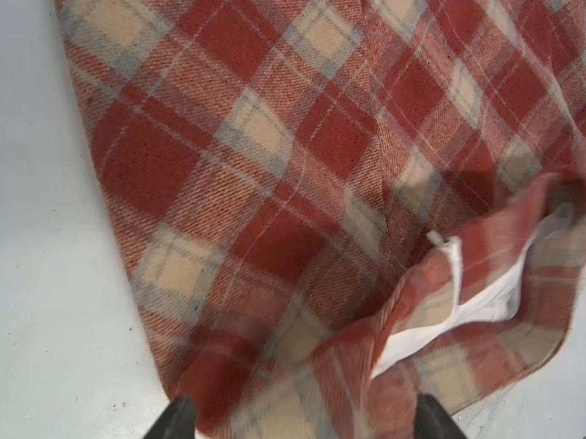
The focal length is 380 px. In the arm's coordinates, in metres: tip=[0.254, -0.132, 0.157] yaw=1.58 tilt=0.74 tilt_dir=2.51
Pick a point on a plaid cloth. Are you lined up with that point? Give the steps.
Plaid cloth: pixel (324, 32)
Spot straight below the gripper: (174, 315)
Error right in the picture ≈ 0.095 m
Error up in the picture ≈ 0.172 m
Picture right, in the arm's axes = (cos(yaw), sin(yaw)) = (cos(1.58), sin(1.58)) = (-0.009, 1.000)
Picture up, in the arm's axes = (-sin(yaw), cos(yaw)) = (-1.000, -0.009)
Move = error right * picture right + error up * picture up = 0.095 * (-0.009, 1.000) + 0.172 * (-1.000, -0.009) = (-0.173, 0.093) m
New position = tip + move = (0.254, -0.132) + (-0.173, 0.093) = (0.081, -0.039) m
Distance to move = sqrt((-0.173)^2 + 0.093^2) = 0.196 m
Lined up (within 0.02 m)? 0.196 >= 0.02, so no
